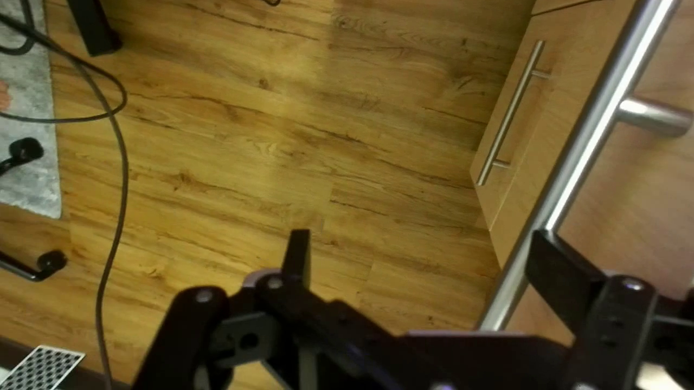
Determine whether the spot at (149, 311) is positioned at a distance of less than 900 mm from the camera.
nope

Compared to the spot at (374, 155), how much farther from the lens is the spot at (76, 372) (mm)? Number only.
504

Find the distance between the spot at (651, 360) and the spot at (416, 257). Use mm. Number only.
927

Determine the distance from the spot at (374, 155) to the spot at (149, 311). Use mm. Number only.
926

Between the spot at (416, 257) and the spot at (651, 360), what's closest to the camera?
spot at (651, 360)

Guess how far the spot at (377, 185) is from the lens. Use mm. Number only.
980

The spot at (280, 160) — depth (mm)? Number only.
1008

